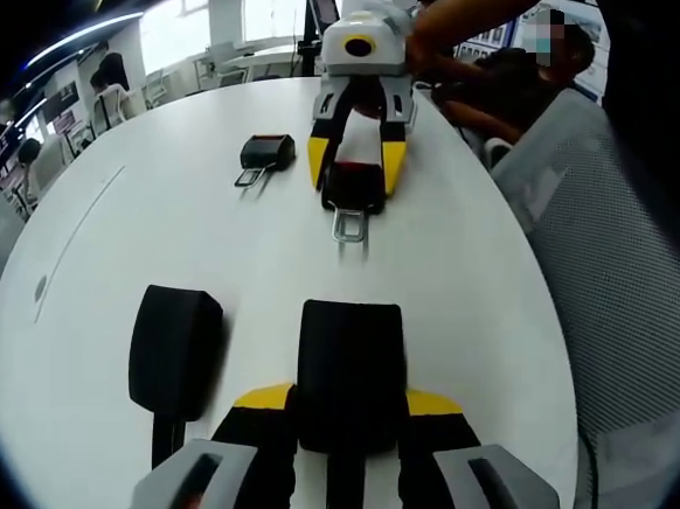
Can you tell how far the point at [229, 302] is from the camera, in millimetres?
The camera is 149 millimetres from the point at [229, 302].
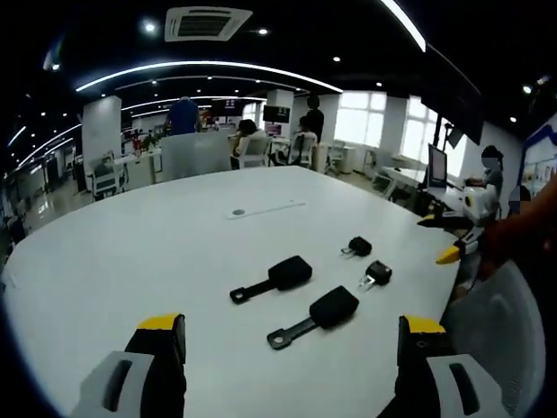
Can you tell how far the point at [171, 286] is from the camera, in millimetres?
The camera is 305 millimetres from the point at [171, 286].
